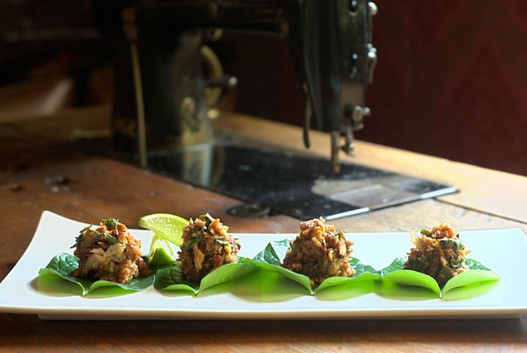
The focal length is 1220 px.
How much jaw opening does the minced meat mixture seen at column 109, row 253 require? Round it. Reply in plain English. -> roughly 5 centimeters
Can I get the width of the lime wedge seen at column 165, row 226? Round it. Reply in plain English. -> My estimate is 2 centimeters.
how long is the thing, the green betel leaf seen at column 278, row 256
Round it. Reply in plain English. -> I'd say 9 centimeters.
